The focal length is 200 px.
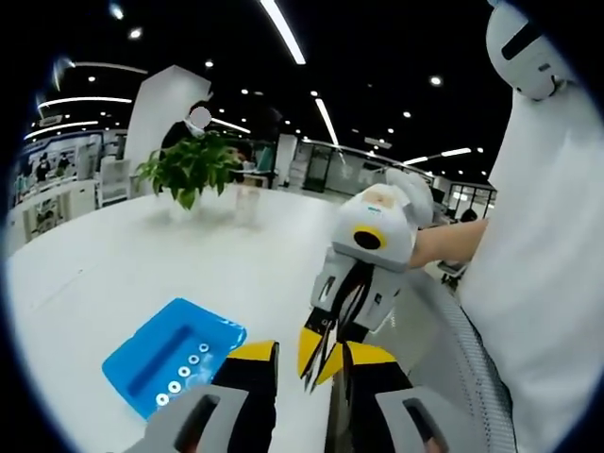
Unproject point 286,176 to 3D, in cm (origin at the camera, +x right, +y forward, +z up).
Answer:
(-74.7, 531.7, 196.3)

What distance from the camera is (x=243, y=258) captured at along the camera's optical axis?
0.495m

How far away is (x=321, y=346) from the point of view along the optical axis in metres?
0.164

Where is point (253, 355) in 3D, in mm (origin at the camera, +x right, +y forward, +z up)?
(-30, 86, -55)

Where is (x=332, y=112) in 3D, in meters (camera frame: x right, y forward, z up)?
(0.422, 3.594, 2.877)

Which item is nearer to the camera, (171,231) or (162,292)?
(162,292)

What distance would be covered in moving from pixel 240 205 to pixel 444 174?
6114mm

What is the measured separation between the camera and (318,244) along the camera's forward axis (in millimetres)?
696

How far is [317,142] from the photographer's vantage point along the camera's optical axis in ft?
16.135

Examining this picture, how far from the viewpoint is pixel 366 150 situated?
485.4 cm

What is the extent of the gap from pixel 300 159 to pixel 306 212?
4659mm

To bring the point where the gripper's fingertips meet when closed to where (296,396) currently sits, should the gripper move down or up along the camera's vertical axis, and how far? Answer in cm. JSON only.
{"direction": "down", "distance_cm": 12.9}

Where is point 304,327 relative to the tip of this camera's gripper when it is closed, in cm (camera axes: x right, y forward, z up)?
(-1.2, 5.8, -1.8)

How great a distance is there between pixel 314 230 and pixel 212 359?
0.671m

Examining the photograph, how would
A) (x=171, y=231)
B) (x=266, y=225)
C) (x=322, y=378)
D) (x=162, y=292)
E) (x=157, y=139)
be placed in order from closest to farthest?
1. (x=322, y=378)
2. (x=162, y=292)
3. (x=171, y=231)
4. (x=266, y=225)
5. (x=157, y=139)

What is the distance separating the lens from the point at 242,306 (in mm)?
333

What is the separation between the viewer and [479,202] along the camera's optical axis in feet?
12.146

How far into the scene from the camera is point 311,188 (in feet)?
17.428

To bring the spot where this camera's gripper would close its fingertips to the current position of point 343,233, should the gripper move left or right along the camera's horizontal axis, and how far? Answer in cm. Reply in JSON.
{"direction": "right", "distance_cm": 2.1}

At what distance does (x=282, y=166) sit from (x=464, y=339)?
5679mm

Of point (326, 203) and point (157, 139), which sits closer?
point (326, 203)

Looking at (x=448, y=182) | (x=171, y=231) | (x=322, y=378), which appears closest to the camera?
(x=322, y=378)

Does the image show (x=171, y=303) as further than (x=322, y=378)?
Yes

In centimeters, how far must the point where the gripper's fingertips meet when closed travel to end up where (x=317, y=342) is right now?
5.6

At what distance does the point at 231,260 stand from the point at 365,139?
201.61 inches

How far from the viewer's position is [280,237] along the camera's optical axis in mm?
687

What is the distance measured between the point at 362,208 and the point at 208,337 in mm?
265
